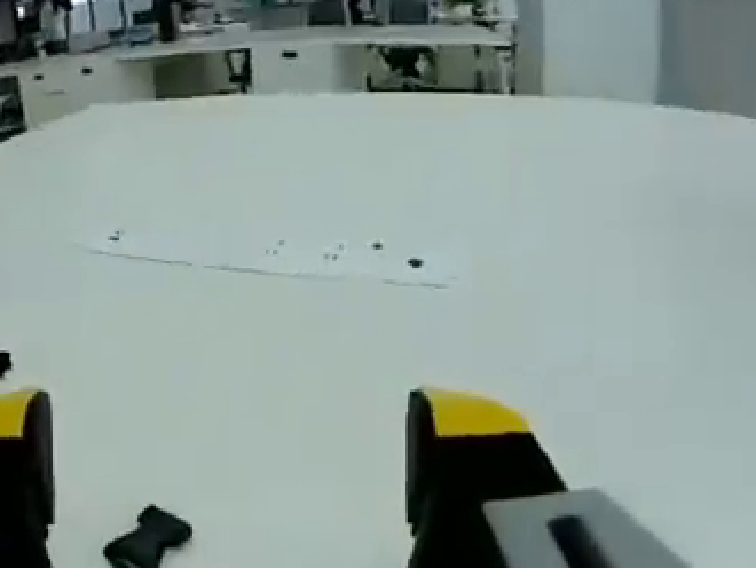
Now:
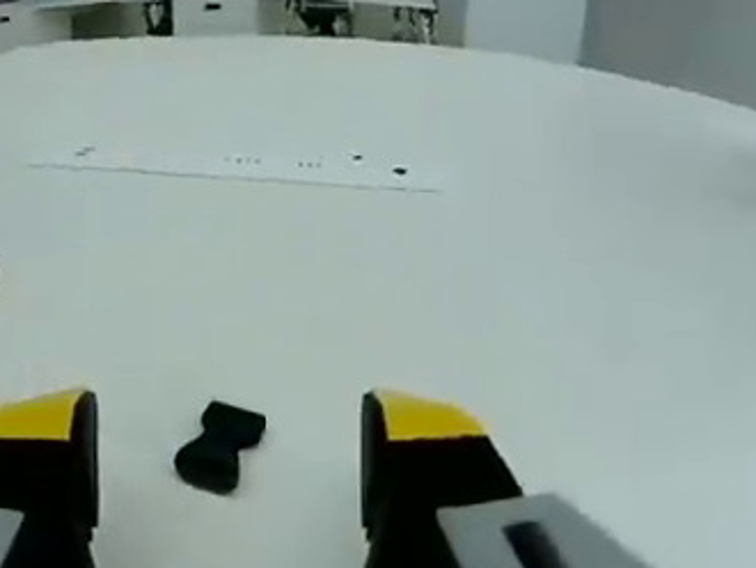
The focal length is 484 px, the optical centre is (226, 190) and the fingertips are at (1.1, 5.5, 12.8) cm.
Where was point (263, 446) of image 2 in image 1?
[190, 548]
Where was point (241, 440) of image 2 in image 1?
[167, 541]
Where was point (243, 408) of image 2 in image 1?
[175, 516]
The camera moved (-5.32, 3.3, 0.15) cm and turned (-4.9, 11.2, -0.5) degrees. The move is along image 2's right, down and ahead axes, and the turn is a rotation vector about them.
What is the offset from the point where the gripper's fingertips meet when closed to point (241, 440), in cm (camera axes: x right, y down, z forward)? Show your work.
Match in image 1: (167, 541)
Lens distortion: too large to triangulate
Depth ≈ 13.6 cm
Right of the camera ≈ 0.5 cm
Down from the camera ≈ 7.8 cm
From the fingertips = (right, down, depth) - fingertips = (0.5, 7.8, 13.6) - (1.1, 5.5, 12.8) = (-0.6, 2.3, 0.8) cm
Is that point where the fingertips would close? no
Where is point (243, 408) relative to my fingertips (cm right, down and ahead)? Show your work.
Match in image 1: (175, 516)
Lens distortion: significant, but it mostly cancels in the depth
Without the rotation = (175, 516) rotated by (4.9, -11.2, 0.5) degrees = (79, 470)
Disparity in x = 79 - 243 = -164 px
Pixels from centre = 79 - 226 = -147 px
Depth = (focal length · move right - pixels from centre · move ahead) / disparity = (484 · (-5.32) - (-147) · 0.15) / (-164) = (-2574.88 - (-22.05)) / (-164) = -2552.83 / (-164) = 15.6 cm
Right of the camera ≈ 0.6 cm
Down from the camera ≈ 7.5 cm
From the fingertips = (right, down, depth) - fingertips = (0.6, 7.5, 15.6) - (1.1, 5.5, 12.8) = (-0.5, 2.0, 2.8) cm
Is that point where the fingertips would close? no
